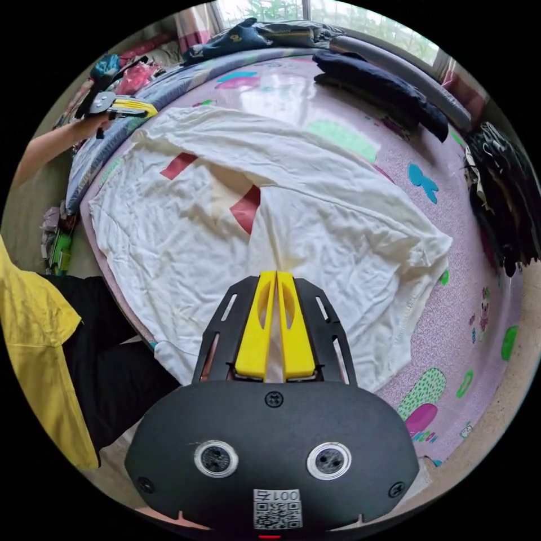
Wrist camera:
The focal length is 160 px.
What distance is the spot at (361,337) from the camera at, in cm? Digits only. 19.2
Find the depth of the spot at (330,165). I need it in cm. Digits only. 21.6
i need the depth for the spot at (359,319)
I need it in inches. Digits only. 7.5
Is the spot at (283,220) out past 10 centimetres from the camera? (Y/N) Y
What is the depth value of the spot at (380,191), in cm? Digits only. 20.3
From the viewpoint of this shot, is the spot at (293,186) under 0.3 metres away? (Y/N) Y
